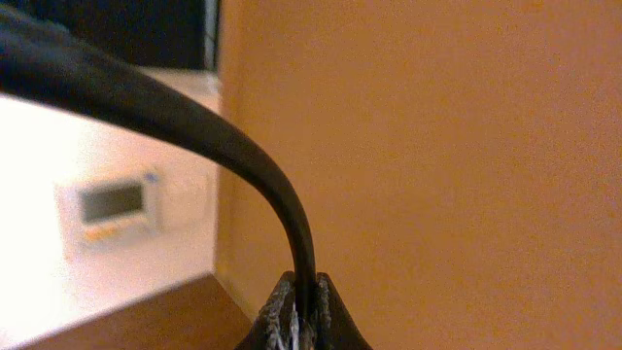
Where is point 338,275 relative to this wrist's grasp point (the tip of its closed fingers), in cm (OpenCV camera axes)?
(3.9, 9.3, 30.3)

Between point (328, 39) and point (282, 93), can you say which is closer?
point (328, 39)

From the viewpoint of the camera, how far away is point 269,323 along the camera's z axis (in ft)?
0.209

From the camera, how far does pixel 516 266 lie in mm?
247

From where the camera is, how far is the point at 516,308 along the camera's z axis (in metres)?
0.253

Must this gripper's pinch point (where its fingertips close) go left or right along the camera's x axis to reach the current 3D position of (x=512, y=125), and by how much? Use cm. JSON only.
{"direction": "right", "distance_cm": 15.3}

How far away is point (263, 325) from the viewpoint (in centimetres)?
6.3

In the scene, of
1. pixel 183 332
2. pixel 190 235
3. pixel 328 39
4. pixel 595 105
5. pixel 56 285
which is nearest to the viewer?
pixel 595 105

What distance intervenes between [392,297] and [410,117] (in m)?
0.195

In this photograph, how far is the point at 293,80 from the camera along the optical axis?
1.321ft

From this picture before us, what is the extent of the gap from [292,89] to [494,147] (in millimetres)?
248

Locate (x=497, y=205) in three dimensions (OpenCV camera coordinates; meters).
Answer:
(0.151, 0.025, 0.251)

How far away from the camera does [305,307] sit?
0.084 m

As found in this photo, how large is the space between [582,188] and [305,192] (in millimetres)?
281

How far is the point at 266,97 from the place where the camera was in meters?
0.448

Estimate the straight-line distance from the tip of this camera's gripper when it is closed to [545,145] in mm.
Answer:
217

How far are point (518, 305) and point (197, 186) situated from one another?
1.561 feet

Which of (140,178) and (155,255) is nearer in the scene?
(140,178)

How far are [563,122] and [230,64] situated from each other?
426 millimetres

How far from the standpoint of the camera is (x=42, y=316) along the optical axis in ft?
1.531

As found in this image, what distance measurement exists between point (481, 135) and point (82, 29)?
1.590ft

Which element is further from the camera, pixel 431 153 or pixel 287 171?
pixel 287 171

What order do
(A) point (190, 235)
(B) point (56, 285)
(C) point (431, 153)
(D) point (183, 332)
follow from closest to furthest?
(C) point (431, 153), (B) point (56, 285), (D) point (183, 332), (A) point (190, 235)

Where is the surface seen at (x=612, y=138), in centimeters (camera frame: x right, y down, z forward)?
(19.0, -2.2, 19.5)

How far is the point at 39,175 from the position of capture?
1.275ft

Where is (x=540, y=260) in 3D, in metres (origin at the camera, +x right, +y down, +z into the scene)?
(0.175, 0.065, 0.235)

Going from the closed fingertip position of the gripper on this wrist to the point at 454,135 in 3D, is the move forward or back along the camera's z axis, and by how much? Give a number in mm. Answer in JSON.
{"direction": "forward", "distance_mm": 171}
